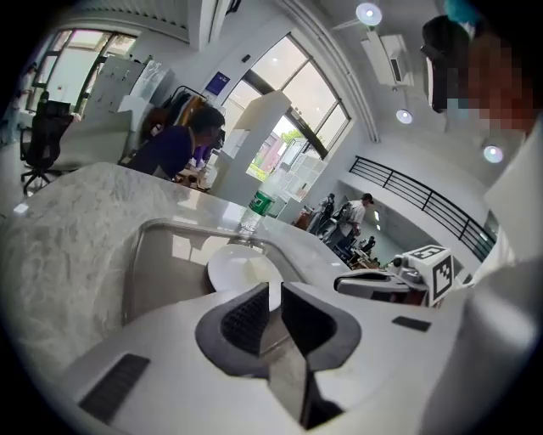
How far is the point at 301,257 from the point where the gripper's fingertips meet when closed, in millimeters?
371

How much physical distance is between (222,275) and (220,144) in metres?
2.72

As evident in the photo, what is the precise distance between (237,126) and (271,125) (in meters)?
0.80

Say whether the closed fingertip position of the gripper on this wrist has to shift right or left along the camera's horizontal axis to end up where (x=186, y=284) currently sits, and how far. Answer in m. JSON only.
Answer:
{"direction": "left", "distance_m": 0.132}

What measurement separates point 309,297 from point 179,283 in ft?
0.57

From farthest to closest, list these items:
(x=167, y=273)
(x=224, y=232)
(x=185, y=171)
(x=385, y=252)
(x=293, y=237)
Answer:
1. (x=385, y=252)
2. (x=185, y=171)
3. (x=293, y=237)
4. (x=224, y=232)
5. (x=167, y=273)

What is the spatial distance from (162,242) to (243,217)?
249 millimetres

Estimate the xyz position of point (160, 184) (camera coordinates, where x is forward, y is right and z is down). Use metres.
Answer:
(0.301, -0.332, -0.096)

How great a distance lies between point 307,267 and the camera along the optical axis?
0.42m

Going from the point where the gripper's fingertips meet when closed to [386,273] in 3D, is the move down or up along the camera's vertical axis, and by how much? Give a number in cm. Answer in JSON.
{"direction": "down", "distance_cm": 4.3}

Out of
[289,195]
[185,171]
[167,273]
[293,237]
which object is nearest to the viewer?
[167,273]

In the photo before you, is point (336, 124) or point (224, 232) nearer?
point (224, 232)

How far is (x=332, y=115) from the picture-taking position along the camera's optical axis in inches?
135.44

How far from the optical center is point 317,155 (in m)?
4.05

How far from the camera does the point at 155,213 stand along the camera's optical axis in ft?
0.69

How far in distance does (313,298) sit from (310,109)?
14.965ft

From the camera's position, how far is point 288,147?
3912mm

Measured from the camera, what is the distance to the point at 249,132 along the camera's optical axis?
1408 mm

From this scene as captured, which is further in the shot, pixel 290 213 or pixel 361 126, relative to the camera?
pixel 361 126

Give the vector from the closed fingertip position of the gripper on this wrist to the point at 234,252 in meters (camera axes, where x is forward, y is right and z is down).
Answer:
(0.151, -0.090, 0.023)

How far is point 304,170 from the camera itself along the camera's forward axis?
315.6 cm

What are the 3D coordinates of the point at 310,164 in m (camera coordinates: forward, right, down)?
(3.040, 0.962, -1.341)

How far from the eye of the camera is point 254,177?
5.847 feet

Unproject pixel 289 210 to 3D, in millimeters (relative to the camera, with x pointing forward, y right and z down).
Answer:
(2971, 392, -161)

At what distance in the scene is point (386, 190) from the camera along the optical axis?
131.04 inches

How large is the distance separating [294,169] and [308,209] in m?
1.39
